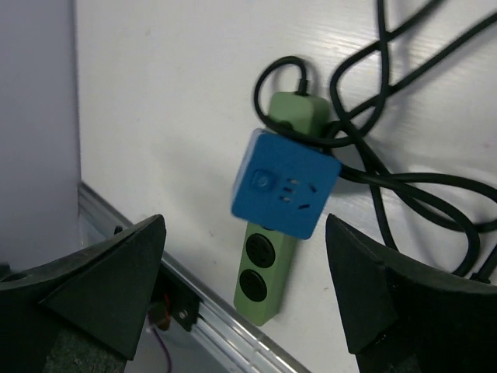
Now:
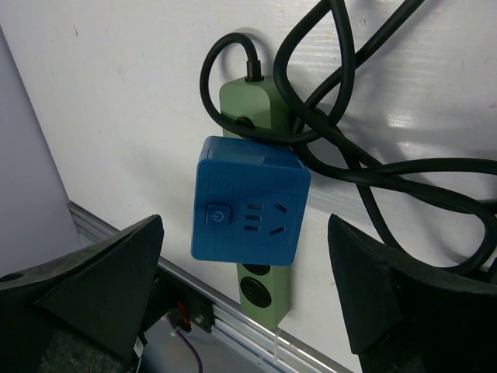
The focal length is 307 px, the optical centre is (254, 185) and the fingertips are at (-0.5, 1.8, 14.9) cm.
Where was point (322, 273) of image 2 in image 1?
[317, 278]
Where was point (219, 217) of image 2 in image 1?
[263, 183]
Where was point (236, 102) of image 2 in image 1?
[283, 108]
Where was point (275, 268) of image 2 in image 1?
[278, 262]
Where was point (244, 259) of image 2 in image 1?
[270, 226]
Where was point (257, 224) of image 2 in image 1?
[290, 197]
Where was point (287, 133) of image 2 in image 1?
[321, 138]
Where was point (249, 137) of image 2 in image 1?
[290, 136]
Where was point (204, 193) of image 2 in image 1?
[257, 160]
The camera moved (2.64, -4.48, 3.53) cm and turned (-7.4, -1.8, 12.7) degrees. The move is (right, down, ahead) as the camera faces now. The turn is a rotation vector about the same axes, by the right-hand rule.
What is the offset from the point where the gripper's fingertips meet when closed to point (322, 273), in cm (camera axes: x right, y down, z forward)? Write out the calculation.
Match in image 1: (317, 278)
Lens distortion: small
Without the rotation = (317, 278) rotated by (7.4, 1.8, -12.7) degrees = (339, 220)
Parallax in y = 220 − 273 = -53 px
Pixels from centre = 220 − 185 = 35 px
Depth = (focal length × move down − pixels from centre × move ahead) ÷ parallax = (307 × (-4.48) − 35 × 3.53) ÷ (-53) = (-1375.36 − 123.55) ÷ (-53) = -1498.91 ÷ (-53) = 28.3 cm
Right of the camera = (x − centre x) × depth ÷ focal length = (322 − 254) × 28.3 ÷ 307 = 6.3 cm
Down from the camera = (y − centre y) × depth ÷ focal length = (273 − 185) × 28.3 ÷ 307 = 8.1 cm
Offset = (right, down, depth) − fingertips = (6.3, 8.1, 28.3) − (-0.5, 1.8, 14.9) = (6.8, 6.3, 13.4) cm
Would closing now pinch that exact spot? no
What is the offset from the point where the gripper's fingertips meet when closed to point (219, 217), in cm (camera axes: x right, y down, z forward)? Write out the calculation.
Match in image 1: (263, 183)
Lens distortion: small
Without the rotation = (263, 183) rotated by (7.4, 1.8, -12.7) degrees = (268, 140)
Parallax in y = 140 − 217 = -77 px
Pixels from centre = 140 − 185 = -45 px
Depth = (focal length × move down − pixels from centre × move ahead) ÷ parallax = (307 × (-4.48) − (-45) × 3.53) ÷ (-77) = (-1375.36 − (-158.85)) ÷ (-77) = -1216.51 ÷ (-77) = 15.8 cm
Right of the camera = (x − centre x) × depth ÷ focal length = (219 − 254) × 15.8 ÷ 307 = -1.8 cm
Down from the camera = (y − centre y) × depth ÷ focal length = (217 − 185) × 15.8 ÷ 307 = 1.6 cm
Offset = (right, down, depth) − fingertips = (-1.8, 1.6, 15.8) − (-0.5, 1.8, 14.9) = (-1.3, -0.2, 0.9) cm
Would closing now pinch that exact spot? maybe
